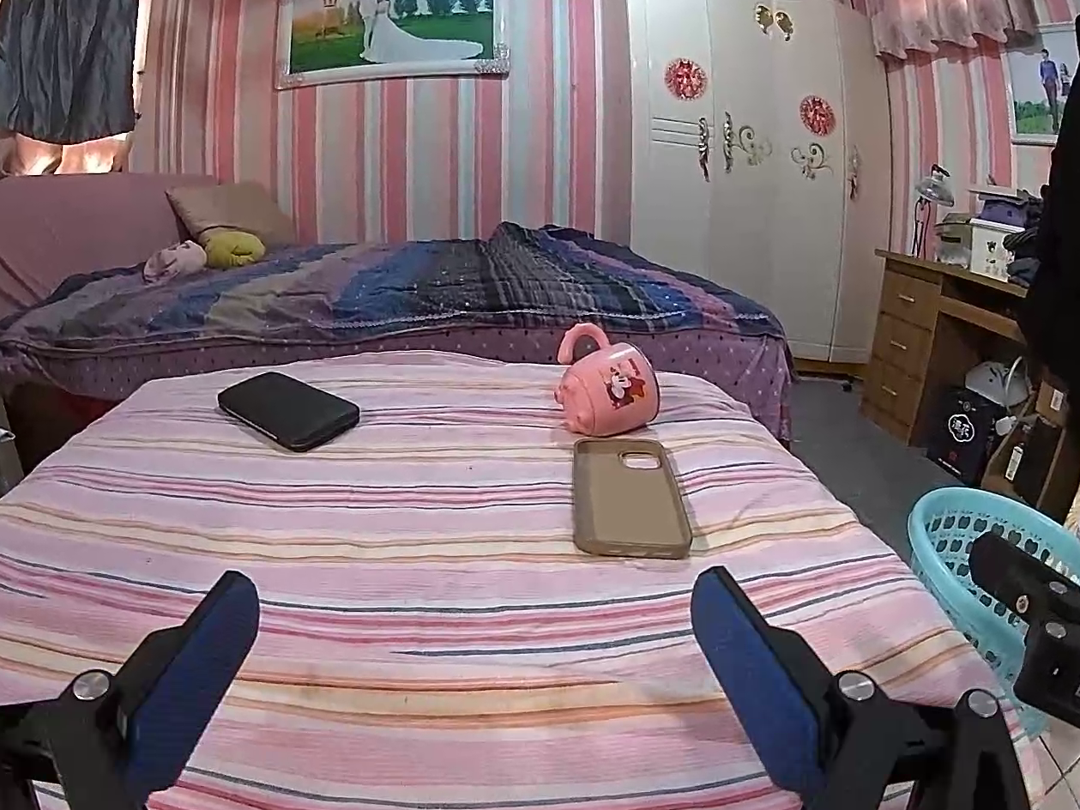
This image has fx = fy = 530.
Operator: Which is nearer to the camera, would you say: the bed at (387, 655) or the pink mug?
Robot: the bed
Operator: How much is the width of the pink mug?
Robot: 8.7cm or so.
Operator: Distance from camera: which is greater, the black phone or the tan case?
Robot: Farther: the black phone
